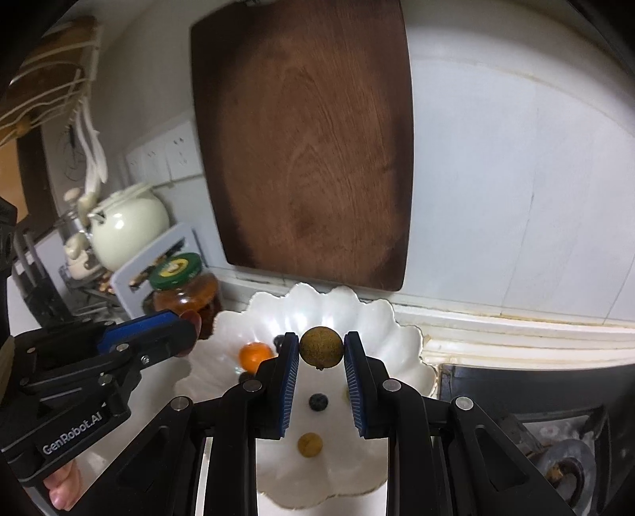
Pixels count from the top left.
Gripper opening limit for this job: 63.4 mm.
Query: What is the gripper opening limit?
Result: The gripper opening limit is 63.4 mm.
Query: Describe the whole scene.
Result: A black gripper holds a round brownish fruit over a white scalloped bowl with a few small fruits in it, in a kitchen. A large dark wooden board leans against the white wall behind, with a jar and a pale green pot to the left. Part of a gas stove is visible at the lower right, and another black gripper marked GenRobot.AI reaches in from the left.
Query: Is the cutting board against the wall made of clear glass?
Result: No, the board against the wall is dark brown and looks like wood.
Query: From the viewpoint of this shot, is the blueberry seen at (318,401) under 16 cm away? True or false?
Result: false
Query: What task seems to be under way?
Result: Picking or sorting fruit at a bowl
